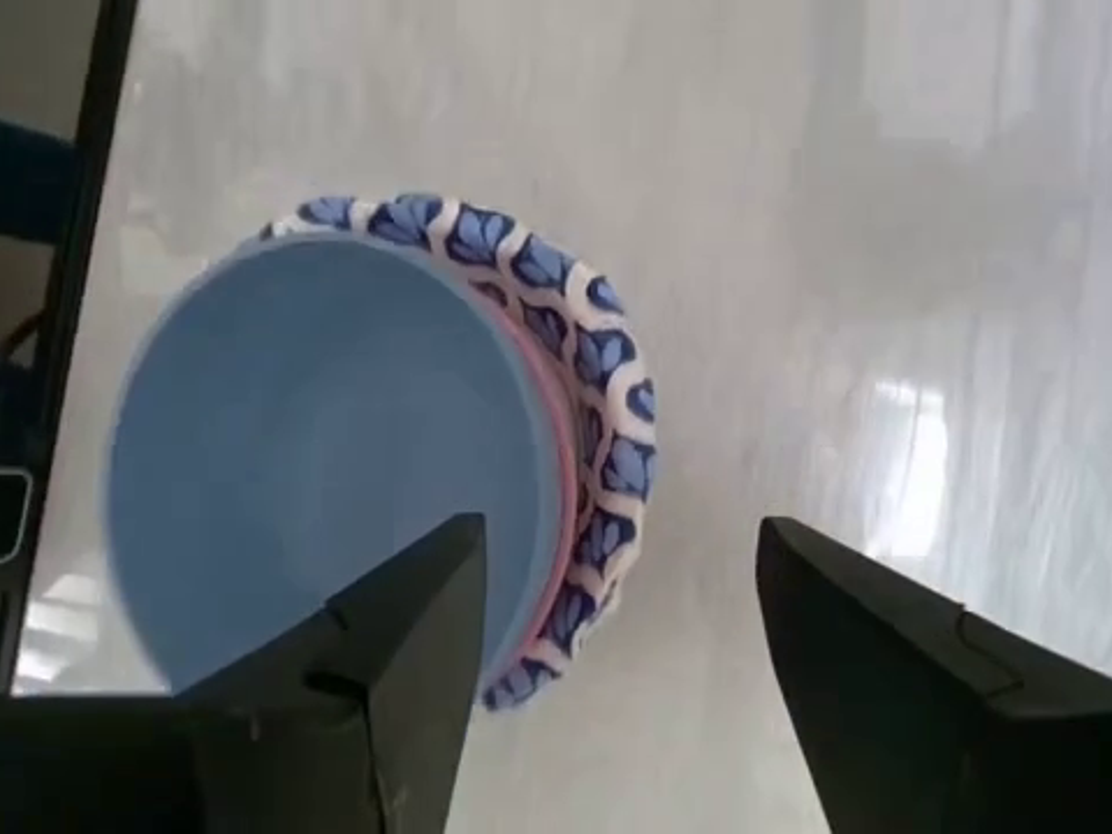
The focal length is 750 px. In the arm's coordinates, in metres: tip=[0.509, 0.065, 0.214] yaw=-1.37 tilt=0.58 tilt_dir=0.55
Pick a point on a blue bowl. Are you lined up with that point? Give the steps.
Blue bowl: pixel (297, 499)
Spot straight below the gripper: (676, 553)
Offset right in the picture ≈ -0.130 m
Offset up in the picture ≈ 0.018 m
Picture right, in the arm's axes = (cos(yaw), sin(yaw)) = (cos(-1.37), sin(-1.37)) = (0.199, -0.980)
Picture up, in the arm's axes = (-sin(yaw), cos(yaw)) = (0.980, 0.199)
Move = offset right * picture right + offset up * picture up = -0.130 * (0.199, -0.980) + 0.018 * (0.980, 0.199) = (-0.008, 0.131) m
New position = tip + move = (0.509, 0.065) + (-0.008, 0.131) = (0.501, 0.196) m
Distance to move = sqrt((-0.008)^2 + 0.131^2) = 0.131 m
Lined up (within 0.02 m)? 0.131 >= 0.02, so no
